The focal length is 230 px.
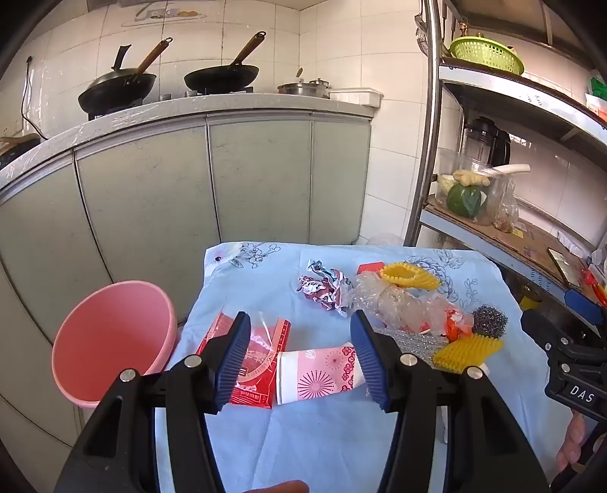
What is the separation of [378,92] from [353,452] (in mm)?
1167

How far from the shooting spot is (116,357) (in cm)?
29.6

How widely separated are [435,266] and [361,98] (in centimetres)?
86.0

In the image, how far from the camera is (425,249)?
39.6 centimetres

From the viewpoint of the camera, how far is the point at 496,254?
41.7 centimetres

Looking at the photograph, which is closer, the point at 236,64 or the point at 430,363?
the point at 430,363

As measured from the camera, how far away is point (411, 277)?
0.799ft

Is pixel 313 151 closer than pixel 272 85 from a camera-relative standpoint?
Yes

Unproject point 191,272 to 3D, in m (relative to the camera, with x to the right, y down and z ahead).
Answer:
(-0.379, 0.054, 0.733)

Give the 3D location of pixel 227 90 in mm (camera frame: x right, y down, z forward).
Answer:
(-296, -657, 716)

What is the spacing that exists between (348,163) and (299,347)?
3.060ft

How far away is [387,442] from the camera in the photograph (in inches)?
5.96

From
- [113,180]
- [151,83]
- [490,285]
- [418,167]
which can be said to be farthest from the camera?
[418,167]

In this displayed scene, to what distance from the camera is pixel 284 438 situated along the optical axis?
0.522 feet

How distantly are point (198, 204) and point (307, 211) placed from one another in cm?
46.1

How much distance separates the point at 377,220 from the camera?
46.08 inches

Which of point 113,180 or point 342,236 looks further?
point 342,236

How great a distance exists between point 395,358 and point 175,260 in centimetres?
74.5

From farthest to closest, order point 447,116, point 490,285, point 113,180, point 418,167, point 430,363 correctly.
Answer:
point 418,167
point 447,116
point 113,180
point 490,285
point 430,363

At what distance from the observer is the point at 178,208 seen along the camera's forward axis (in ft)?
2.002

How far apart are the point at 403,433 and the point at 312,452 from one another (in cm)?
15.9

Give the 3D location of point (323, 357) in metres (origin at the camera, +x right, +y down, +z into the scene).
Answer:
(0.019, 0.090, 0.197)

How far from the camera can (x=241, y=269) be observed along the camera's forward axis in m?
0.357
